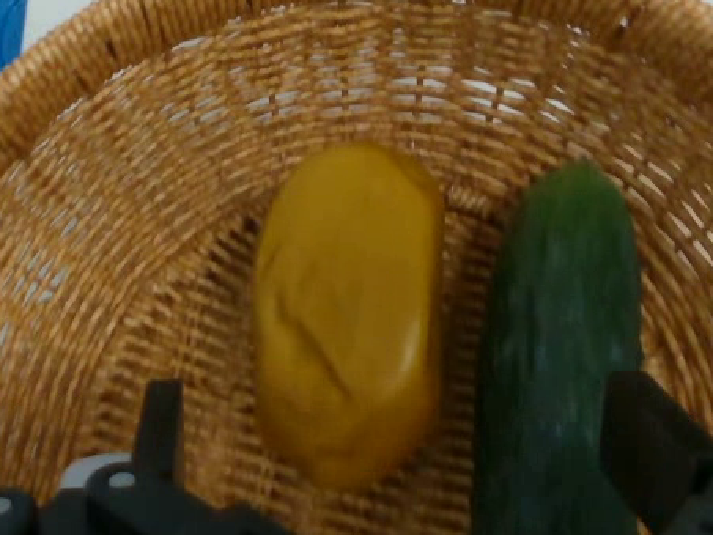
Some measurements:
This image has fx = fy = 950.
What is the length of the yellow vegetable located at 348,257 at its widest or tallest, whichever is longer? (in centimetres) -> Approximately 9.2 centimetres
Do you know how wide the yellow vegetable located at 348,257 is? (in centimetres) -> Approximately 4.7 centimetres
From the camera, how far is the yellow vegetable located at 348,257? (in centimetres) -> Approximately 24.1 centimetres
